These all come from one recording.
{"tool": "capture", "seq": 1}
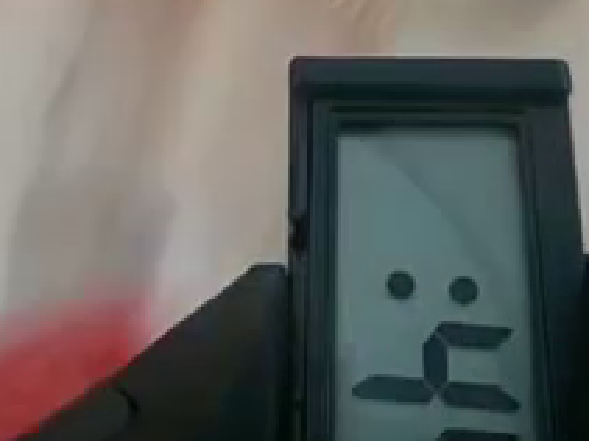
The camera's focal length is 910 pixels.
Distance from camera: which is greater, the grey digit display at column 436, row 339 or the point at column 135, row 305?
The point at column 135, row 305
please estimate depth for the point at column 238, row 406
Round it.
3 inches
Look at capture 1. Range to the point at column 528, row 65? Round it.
4 inches
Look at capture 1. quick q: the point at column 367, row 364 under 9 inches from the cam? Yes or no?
Yes
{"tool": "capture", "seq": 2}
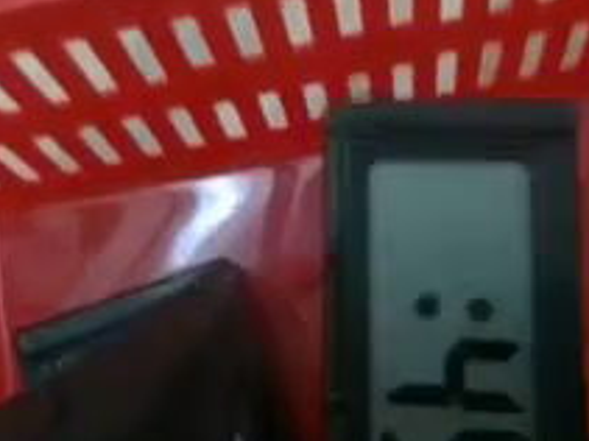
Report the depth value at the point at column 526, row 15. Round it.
5 inches
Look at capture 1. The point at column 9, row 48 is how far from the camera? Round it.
9 inches
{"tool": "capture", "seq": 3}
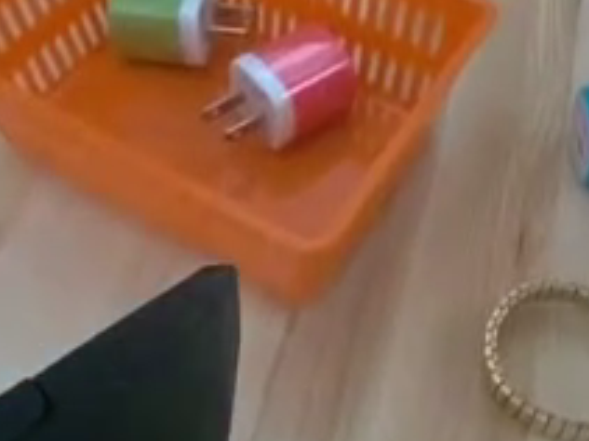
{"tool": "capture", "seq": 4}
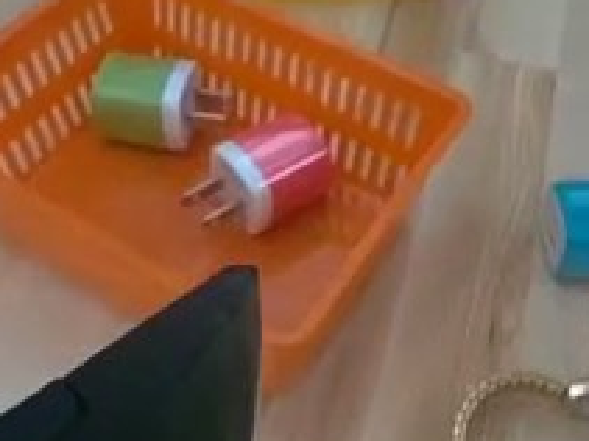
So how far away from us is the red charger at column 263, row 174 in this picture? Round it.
12 inches
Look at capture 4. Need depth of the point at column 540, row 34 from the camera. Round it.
16 inches
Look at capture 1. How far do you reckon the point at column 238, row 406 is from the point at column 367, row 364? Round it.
1 inch
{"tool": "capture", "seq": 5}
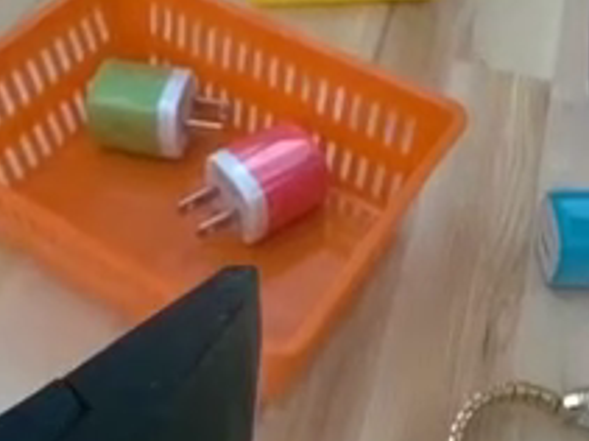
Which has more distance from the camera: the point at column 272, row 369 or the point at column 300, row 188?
The point at column 300, row 188
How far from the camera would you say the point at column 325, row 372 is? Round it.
12 inches
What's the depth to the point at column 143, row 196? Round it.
14 inches
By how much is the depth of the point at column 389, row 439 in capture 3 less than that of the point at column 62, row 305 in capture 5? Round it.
2 inches
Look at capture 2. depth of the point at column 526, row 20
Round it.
5 inches
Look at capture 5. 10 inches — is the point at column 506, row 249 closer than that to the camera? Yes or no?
No
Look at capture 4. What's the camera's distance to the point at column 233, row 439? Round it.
4 inches
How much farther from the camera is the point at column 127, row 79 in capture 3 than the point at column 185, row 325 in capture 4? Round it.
10 inches
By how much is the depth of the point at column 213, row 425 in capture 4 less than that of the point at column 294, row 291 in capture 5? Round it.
9 inches
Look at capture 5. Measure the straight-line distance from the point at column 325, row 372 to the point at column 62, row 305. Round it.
4 inches
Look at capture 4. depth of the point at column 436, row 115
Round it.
12 inches
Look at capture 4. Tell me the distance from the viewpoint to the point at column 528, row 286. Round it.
13 inches
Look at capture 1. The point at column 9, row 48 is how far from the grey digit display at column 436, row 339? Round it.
7 inches
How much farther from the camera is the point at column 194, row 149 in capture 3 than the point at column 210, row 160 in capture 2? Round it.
7 inches
